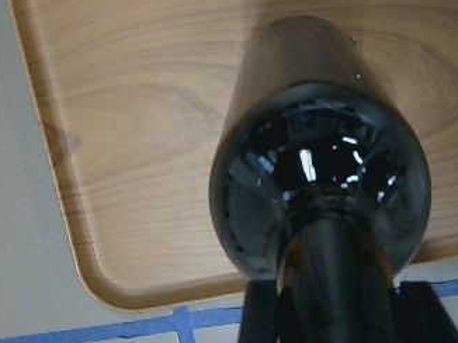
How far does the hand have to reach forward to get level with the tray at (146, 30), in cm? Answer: approximately 22.3 centimeters
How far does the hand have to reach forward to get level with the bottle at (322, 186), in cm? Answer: approximately 2.6 centimeters
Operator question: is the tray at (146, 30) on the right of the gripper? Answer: no
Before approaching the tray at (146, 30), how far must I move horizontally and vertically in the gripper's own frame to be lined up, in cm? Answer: left by 9.5 centimeters, up by 6.8 centimeters
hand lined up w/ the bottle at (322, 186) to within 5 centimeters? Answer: yes
